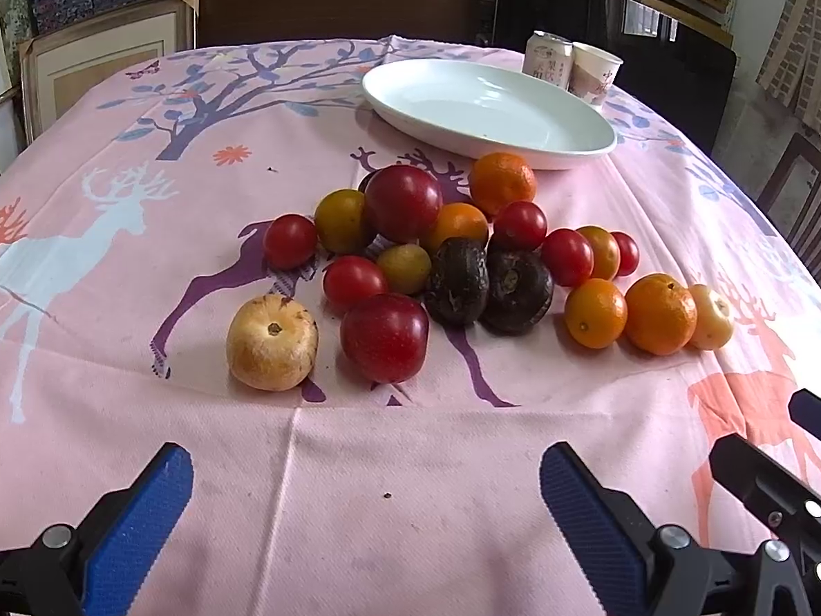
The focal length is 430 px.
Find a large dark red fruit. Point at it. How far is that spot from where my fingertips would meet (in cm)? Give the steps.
Where the fingertips would meet: pixel (364, 440), depth ≈ 13.1 cm
Large dark red fruit: pixel (384, 334), depth ≈ 17.2 cm
Forward = object depth − fingertip depth = 17.2 − 13.1 = 4.1 cm
Right of the fingertips ≈ 0.8 cm
Down from the fingertips ≈ -3.3 cm
Straight-line distance = √(forward² + right² + down²) = √(4.1² + 0.8² + (-3.3)²) = 5.3 cm
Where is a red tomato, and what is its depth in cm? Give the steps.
Location: (354, 278)
Opposite edges: (325, 293), (379, 267)
Apparent span = √((379 − 325)² + (293 − 267)²) = 60 px
Physical span ≈ 2.9 cm
Depth = focal length × physical span ÷ apparent span = 430 × 2.9 ÷ 60 = 20.8 cm
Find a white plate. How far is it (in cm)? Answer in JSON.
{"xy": [468, 109], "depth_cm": 39.8}
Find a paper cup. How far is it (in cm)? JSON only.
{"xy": [596, 69], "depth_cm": 41.2}
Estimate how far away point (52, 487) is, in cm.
14.0
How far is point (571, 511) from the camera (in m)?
0.09
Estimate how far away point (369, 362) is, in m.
0.17
